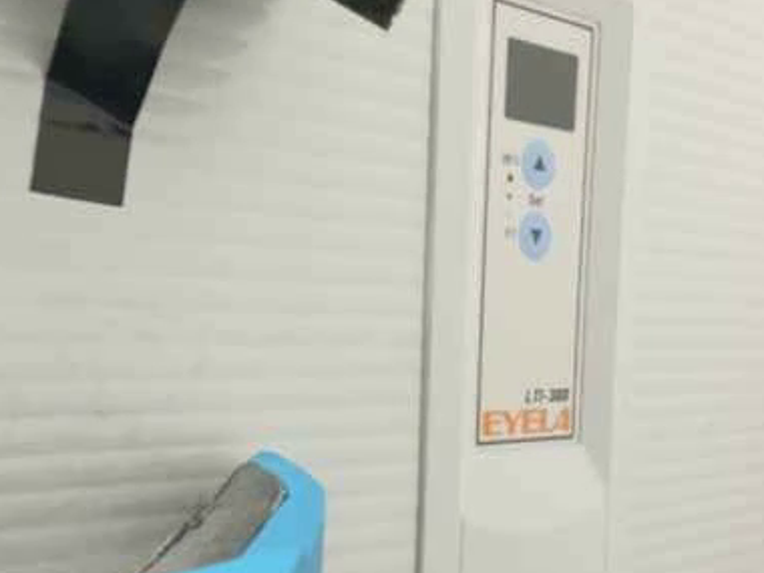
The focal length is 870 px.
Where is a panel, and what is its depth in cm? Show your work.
Position in the image: (535, 326)
Opposite edges: (525, 441), (544, 11)
Apparent span = √((544 − 525)² + (441 − 11)²) = 430 px
Physical span ≈ 10.2 cm
Depth = focal length × physical span ÷ apparent span = 870 × 10.2 ÷ 430 = 20.6 cm
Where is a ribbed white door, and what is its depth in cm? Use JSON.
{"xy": [171, 314], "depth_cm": 16.2}
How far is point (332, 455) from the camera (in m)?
0.18
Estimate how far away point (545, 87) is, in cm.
20.9
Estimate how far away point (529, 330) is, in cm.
21.5
